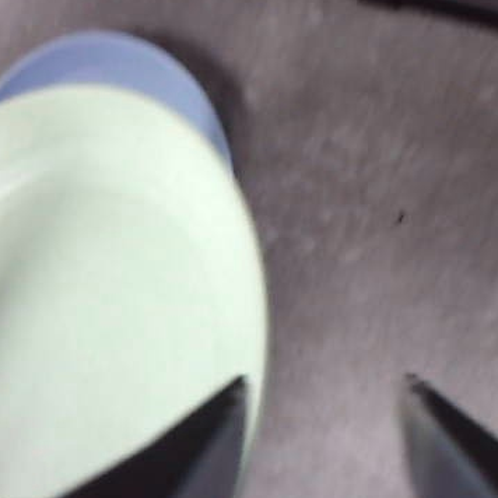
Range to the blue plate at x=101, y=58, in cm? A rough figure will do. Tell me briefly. About 38cm.
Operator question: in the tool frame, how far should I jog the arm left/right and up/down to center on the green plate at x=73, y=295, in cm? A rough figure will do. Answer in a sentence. Move 10cm left and 3cm down.
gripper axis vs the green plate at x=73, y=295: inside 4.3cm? no
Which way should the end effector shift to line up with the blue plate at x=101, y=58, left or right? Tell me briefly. Left.
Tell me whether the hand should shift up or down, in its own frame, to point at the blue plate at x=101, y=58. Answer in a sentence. Shift up.
